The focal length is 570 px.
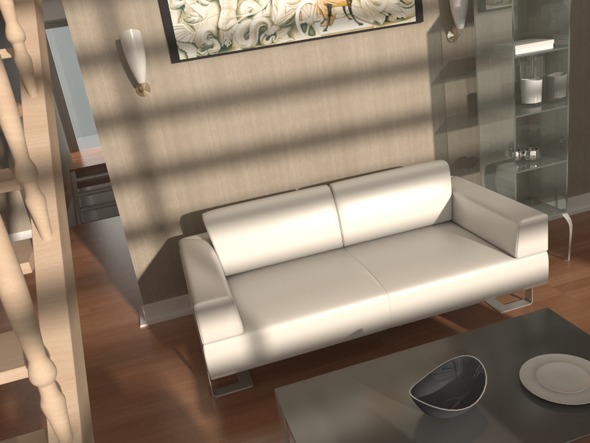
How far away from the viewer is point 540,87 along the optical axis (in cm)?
329

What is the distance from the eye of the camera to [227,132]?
337cm

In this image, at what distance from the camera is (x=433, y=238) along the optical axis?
10.3 feet

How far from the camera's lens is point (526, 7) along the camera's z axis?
10.9ft

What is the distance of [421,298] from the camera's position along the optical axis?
2731 mm

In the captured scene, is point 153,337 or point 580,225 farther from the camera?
point 580,225

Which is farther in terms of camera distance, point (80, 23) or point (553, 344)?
point (80, 23)

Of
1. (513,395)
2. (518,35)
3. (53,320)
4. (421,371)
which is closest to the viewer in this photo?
(53,320)

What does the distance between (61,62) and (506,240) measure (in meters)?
8.51

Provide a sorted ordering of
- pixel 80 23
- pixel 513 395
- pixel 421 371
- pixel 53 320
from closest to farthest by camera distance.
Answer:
pixel 53 320 < pixel 513 395 < pixel 421 371 < pixel 80 23

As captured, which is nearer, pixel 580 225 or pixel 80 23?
pixel 80 23

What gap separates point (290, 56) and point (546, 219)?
5.49 ft

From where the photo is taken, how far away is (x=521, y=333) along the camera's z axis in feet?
7.71

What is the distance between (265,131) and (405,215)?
3.19 feet

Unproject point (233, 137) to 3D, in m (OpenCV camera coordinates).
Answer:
(-0.37, -0.50, 3.39)

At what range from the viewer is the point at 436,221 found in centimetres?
333

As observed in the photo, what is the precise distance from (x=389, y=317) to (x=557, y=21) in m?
1.90

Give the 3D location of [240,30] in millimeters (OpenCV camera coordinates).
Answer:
(-307, -1071, 3207)

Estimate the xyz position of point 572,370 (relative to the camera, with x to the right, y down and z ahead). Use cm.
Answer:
(101, 54, 207)

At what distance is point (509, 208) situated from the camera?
2.92 m

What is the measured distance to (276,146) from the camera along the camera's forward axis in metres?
3.47

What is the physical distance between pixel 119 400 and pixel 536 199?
2764mm

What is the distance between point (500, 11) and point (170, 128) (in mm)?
1917
